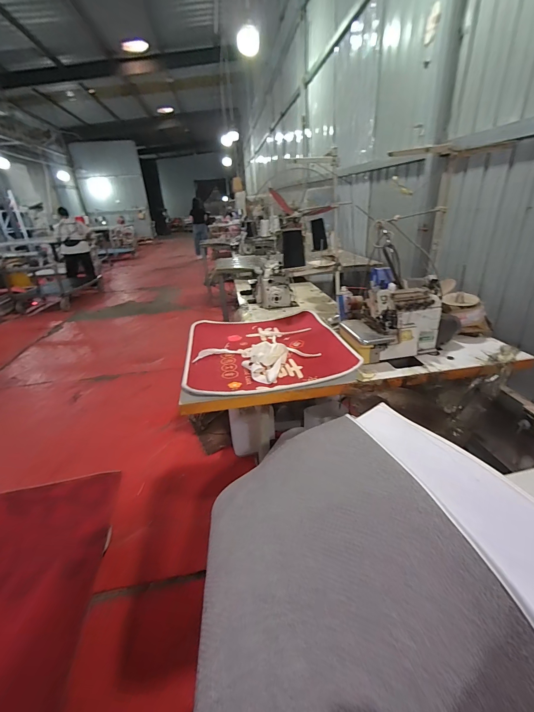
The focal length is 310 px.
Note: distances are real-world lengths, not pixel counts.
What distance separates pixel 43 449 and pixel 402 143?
284.4cm

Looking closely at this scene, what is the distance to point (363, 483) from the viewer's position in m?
0.580

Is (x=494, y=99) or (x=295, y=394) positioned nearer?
(x=295, y=394)

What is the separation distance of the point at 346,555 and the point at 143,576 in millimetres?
1049

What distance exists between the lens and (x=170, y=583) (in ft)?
3.807

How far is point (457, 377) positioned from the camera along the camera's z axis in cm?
104.0

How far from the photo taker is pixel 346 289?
4.318ft

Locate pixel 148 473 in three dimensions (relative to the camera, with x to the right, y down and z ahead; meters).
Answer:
(-0.634, 0.631, 1.655)

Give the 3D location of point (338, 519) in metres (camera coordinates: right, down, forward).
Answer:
(0.125, 0.286, 0.540)

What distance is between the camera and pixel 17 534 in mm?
1106

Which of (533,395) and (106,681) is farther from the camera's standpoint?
(533,395)

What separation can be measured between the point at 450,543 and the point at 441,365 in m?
0.728

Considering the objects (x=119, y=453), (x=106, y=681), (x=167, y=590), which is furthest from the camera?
(x=119, y=453)

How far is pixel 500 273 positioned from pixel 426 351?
1.809ft

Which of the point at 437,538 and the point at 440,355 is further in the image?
the point at 440,355

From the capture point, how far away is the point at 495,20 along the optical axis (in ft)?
3.865

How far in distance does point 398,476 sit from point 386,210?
2.191m

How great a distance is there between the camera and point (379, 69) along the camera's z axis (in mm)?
1989

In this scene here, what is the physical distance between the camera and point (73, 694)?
0.928 meters

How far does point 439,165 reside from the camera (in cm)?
147.8

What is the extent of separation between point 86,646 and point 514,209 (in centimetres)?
218.9

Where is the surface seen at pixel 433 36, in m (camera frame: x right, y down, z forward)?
(0.807, -1.549, 1.497)

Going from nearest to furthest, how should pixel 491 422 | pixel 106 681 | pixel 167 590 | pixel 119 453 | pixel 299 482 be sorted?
pixel 299 482
pixel 106 681
pixel 167 590
pixel 491 422
pixel 119 453
